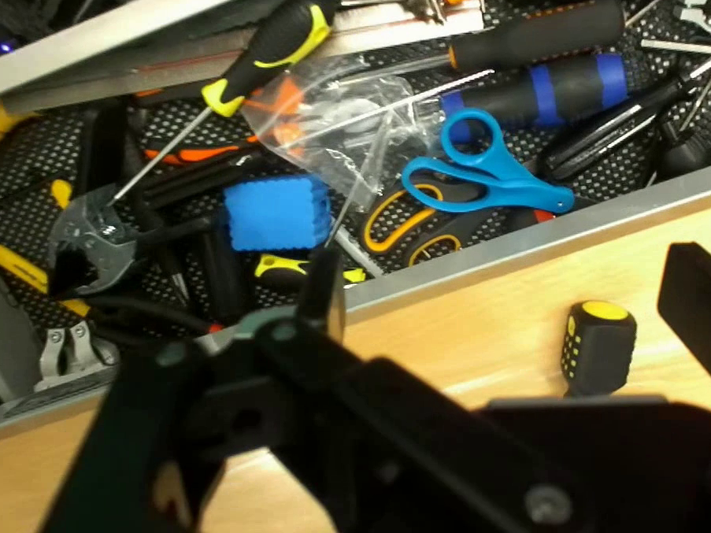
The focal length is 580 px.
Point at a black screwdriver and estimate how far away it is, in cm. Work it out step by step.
Location: (599, 349)
Endpoints: (562, 346), (632, 355)
Size in the image = sqrt((632 - 562)**2 + (355 - 346)**2) = 71 px
Physical size ~ 3.9 cm
Distance from the camera = focal length * physical size / size in the image = 580 * 3.9 / 71 = 31.9 cm
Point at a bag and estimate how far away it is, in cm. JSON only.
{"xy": [344, 147], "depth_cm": 41.9}
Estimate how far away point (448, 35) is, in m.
0.414
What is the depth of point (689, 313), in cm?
13.9
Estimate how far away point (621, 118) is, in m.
0.442
